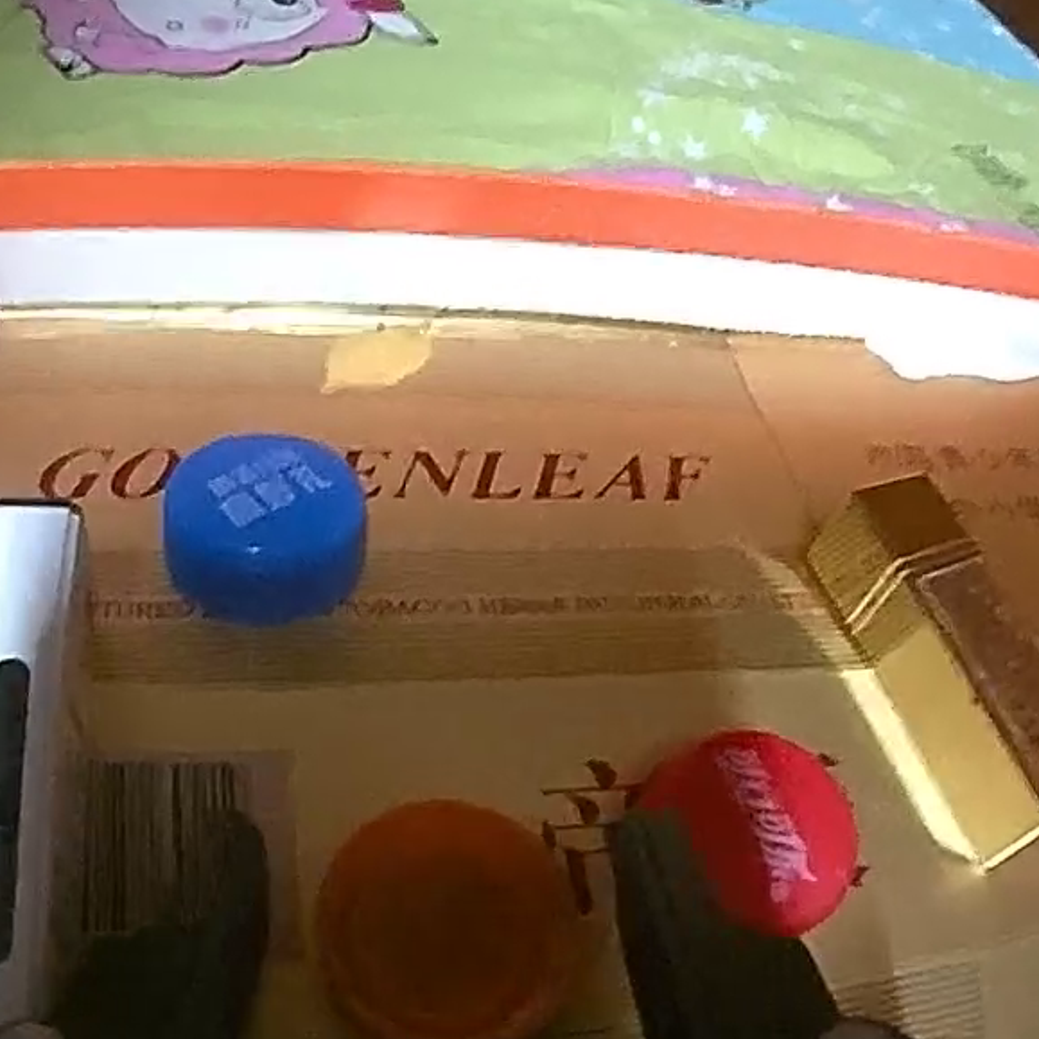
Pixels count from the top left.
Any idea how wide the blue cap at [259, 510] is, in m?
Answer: 0.028 meters
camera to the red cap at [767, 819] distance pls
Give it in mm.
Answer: 133 millimeters
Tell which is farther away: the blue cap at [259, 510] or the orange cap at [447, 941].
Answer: The blue cap
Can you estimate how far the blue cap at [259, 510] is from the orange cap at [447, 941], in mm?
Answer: 64 millimeters
